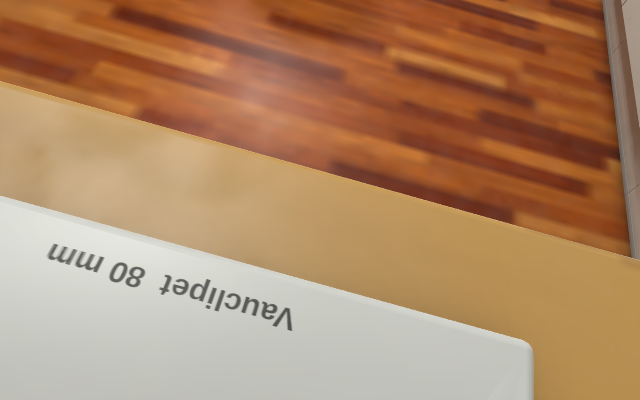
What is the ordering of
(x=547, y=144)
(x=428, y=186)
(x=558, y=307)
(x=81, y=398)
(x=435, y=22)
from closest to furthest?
(x=81, y=398) → (x=558, y=307) → (x=428, y=186) → (x=547, y=144) → (x=435, y=22)

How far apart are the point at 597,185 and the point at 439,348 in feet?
4.216

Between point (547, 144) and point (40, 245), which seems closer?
point (40, 245)

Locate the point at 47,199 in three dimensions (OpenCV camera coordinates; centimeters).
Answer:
(-6.6, 0.0, 12.9)

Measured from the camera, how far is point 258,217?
5.36 inches

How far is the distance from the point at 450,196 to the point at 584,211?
314 mm

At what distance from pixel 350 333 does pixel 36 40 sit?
4.326ft

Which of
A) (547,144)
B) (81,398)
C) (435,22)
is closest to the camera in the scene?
(81,398)

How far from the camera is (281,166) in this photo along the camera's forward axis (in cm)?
14.5

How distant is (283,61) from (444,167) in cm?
46.1

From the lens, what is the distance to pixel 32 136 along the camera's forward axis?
5.43 inches

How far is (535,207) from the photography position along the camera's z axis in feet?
3.849

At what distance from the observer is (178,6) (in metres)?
1.325

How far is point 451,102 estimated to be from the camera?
1302 mm

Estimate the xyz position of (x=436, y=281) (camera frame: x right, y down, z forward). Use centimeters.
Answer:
(3.0, 2.1, 13.5)

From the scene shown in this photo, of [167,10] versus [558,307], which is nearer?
[558,307]

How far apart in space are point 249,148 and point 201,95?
177 mm

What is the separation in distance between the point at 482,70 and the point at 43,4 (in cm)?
109.1

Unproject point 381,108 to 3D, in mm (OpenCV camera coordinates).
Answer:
(145, -216, 1254)

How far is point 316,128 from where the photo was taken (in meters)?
1.191

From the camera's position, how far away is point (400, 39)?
1393mm

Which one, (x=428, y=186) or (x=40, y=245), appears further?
(x=428, y=186)

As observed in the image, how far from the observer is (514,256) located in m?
0.142
